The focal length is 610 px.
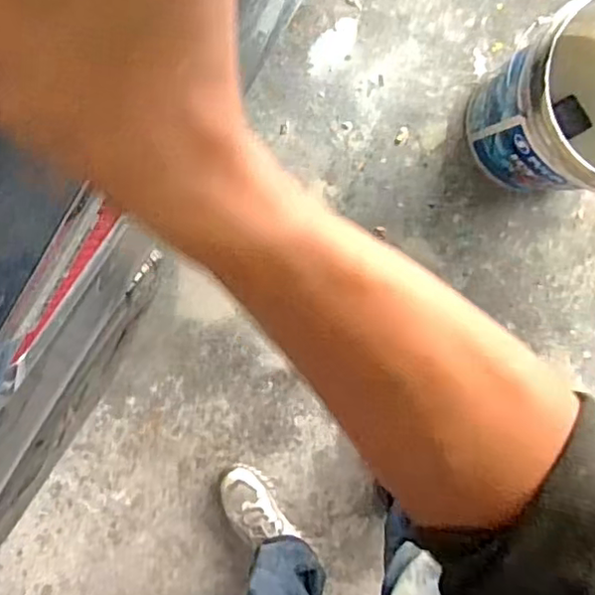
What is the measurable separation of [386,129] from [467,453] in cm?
109.4

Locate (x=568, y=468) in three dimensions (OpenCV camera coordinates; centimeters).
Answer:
(9.1, 5.6, 23.0)

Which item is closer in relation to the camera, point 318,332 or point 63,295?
point 318,332

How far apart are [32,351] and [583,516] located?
27.2 cm

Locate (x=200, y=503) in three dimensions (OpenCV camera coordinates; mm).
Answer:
(-214, 415, 1308)

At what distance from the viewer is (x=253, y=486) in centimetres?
126.0

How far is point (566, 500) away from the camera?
227 mm

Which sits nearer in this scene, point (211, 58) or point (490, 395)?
point (211, 58)

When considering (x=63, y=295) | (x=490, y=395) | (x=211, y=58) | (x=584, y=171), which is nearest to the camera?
(x=211, y=58)

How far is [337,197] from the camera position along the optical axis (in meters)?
1.244

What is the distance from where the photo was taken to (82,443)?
127.6cm

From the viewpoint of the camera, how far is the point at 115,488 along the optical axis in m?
1.291

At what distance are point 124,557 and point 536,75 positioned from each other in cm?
118.8

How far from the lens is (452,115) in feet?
4.094

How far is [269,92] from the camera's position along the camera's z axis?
1.204 metres

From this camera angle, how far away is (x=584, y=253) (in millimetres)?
1317

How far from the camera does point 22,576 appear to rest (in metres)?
1.286

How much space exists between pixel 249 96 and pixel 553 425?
3.495 ft

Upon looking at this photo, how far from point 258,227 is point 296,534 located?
1.169 meters

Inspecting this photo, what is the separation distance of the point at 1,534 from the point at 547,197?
1.201 m

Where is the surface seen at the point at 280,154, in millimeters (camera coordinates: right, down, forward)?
(-42, -296, 1205)

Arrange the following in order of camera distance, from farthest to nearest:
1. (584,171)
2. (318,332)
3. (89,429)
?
(89,429)
(584,171)
(318,332)
